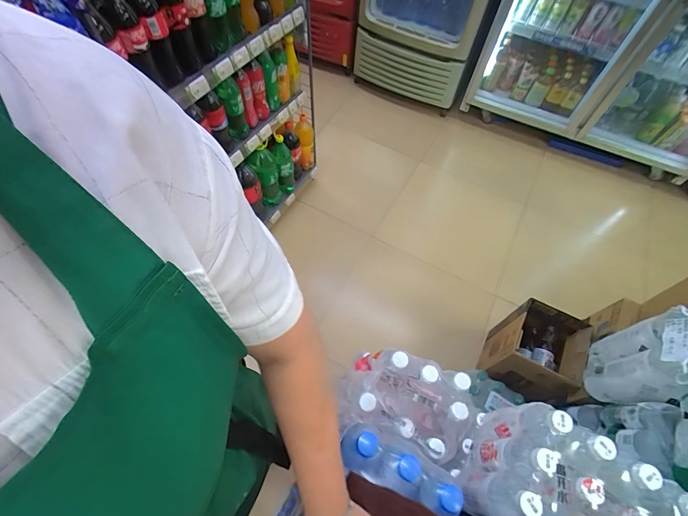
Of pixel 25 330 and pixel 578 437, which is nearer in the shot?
pixel 25 330

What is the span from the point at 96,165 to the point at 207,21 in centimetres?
101.0

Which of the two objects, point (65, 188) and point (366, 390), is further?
point (366, 390)

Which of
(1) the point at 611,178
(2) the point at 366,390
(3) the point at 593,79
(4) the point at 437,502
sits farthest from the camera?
(1) the point at 611,178

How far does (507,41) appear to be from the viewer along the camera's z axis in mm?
1888

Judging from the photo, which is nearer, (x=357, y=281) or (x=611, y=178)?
(x=357, y=281)

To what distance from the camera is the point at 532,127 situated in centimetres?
206.9

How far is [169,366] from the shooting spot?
0.181m

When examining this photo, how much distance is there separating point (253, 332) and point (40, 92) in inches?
7.81

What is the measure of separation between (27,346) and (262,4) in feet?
4.087

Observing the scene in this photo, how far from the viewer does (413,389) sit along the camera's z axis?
0.667 metres

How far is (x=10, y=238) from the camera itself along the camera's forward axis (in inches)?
5.34

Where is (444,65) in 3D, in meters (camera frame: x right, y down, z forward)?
(0.577, -1.101, 1.982)

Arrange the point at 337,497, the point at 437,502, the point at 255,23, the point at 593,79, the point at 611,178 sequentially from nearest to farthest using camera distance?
the point at 337,497
the point at 437,502
the point at 255,23
the point at 593,79
the point at 611,178

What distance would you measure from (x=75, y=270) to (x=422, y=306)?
168.7cm

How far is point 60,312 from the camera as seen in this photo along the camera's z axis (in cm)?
15.1

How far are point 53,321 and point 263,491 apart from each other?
1.239 m

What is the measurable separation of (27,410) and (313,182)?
5.966ft

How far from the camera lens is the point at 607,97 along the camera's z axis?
187.1cm

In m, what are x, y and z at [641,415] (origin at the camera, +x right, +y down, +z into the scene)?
(0.647, 0.342, 0.754)

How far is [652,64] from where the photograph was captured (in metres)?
1.696

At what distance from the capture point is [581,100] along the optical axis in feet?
6.359

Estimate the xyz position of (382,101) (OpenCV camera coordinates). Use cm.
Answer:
(25.6, -104.5, 231.8)
